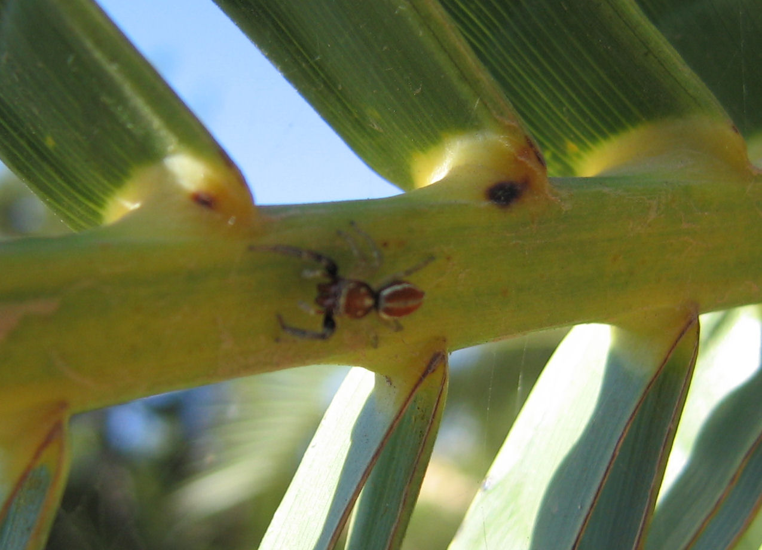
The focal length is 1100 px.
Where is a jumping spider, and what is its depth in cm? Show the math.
Position in the image: (352, 290)
Edges: (249, 247), (423, 298)
Size in the image = √((423 - 249)² + (298 - 247)²) = 181 px
Real size ≈ 1.1 cm
Distance from the camera = focal length × real size / size in the image = 1100 × 1.1 / 181 = 6.7 cm
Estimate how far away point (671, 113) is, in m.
0.08
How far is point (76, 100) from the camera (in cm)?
6.1
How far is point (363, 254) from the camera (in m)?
0.07
